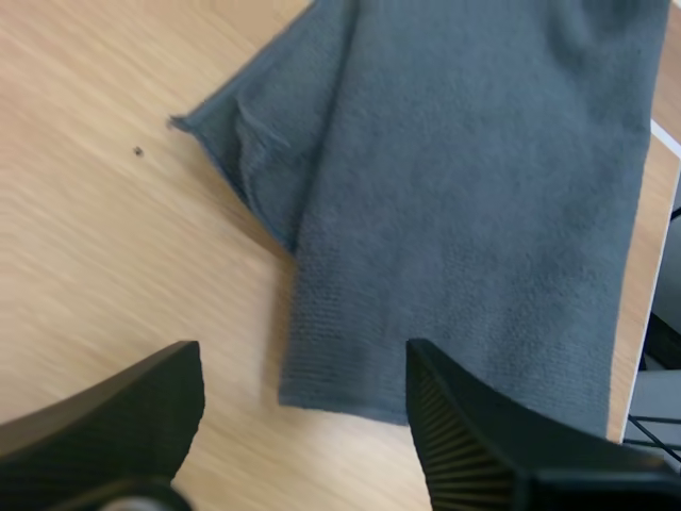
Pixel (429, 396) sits 96 mm from the camera.
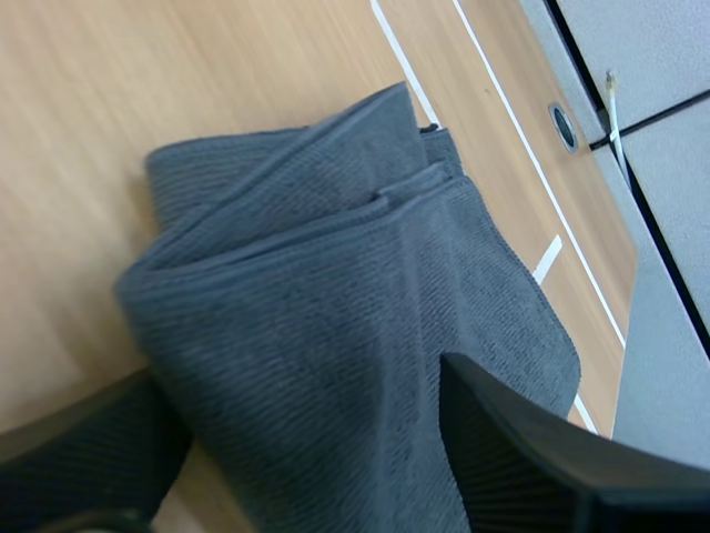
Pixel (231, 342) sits 104 mm from the camera.
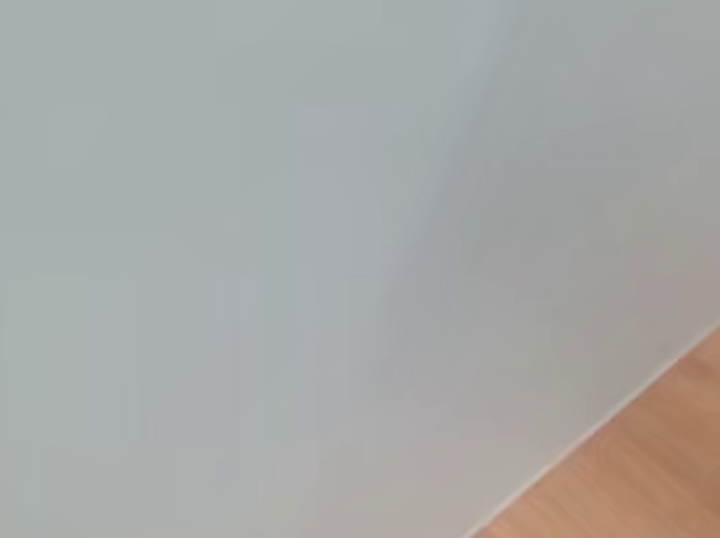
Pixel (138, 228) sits 341 mm from the camera.
